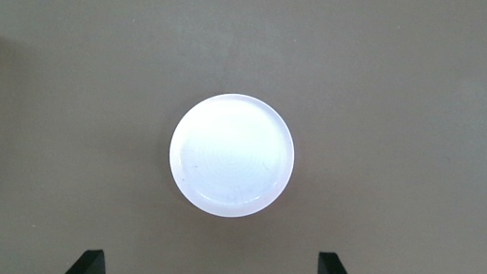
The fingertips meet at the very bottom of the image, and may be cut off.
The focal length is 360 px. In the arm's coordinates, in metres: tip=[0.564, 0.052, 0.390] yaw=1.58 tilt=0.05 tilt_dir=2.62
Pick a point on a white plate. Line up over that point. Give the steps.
White plate: pixel (231, 144)
Going straight down, the gripper lands at: (223, 150)
Error right in the picture ≈ 0.013 m
Error up in the picture ≈ 0.010 m
Picture right, in the arm's axes = (cos(yaw), sin(yaw)) = (cos(1.58), sin(1.58)) = (-0.009, 1.000)
Picture up, in the arm's axes = (-sin(yaw), cos(yaw)) = (-1.000, -0.009)
Move = error right · picture right + error up · picture up = 0.013 · (-0.009, 1.000) + 0.010 · (-1.000, -0.009) = (-0.010, 0.013) m
New position = tip + move = (0.564, 0.052) + (-0.010, 0.013) = (0.554, 0.065) m
Distance to move = √((-0.010)² + 0.013²) = 0.016 m
Lined up already (within 0.02 m)? 0.016 < 0.02, so yes
